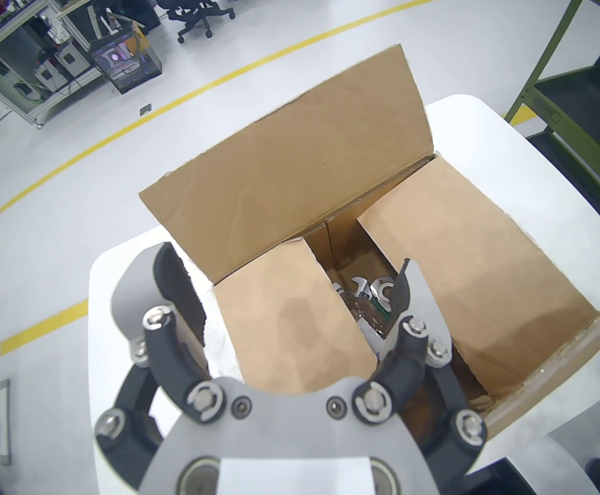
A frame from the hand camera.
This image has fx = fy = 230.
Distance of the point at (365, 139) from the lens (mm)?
It's about 229 mm away.

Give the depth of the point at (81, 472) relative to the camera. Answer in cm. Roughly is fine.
It's about 89 cm away.

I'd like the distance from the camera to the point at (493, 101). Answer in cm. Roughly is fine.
Its depth is about 120 cm.

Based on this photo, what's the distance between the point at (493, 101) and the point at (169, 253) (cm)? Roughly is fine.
I'd say 186 cm.

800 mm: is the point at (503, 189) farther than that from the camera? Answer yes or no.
No.

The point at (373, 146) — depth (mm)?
Around 233 mm.

